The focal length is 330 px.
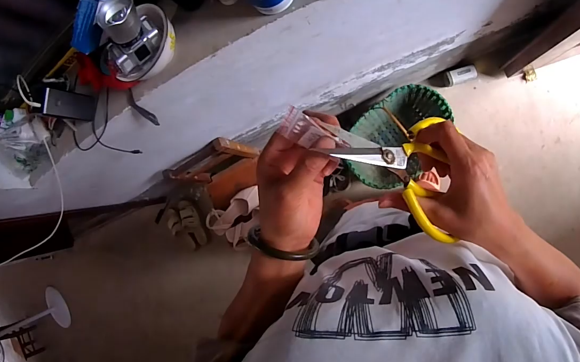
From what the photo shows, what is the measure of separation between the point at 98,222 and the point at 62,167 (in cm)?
157.3

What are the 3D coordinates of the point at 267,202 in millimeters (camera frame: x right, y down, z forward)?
(-20, 19, 293)

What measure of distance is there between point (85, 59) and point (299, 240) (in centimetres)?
54.8

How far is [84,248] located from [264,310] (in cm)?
225.0

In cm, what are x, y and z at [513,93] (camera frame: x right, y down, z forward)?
(104.4, -39.3, 124.1)

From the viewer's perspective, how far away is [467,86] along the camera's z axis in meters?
1.271

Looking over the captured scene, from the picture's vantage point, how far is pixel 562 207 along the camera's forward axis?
3.943 feet

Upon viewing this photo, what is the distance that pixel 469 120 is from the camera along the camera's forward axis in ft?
4.366

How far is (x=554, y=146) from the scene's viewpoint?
47.49 inches

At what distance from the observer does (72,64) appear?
564 mm

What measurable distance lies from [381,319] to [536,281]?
205mm

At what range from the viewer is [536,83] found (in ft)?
3.930

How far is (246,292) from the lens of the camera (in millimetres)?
366

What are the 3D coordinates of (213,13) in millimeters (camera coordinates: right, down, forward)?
(-128, -261, 464)

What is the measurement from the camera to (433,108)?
124.6 cm

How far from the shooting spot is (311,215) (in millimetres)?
317

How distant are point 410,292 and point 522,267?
14.6cm
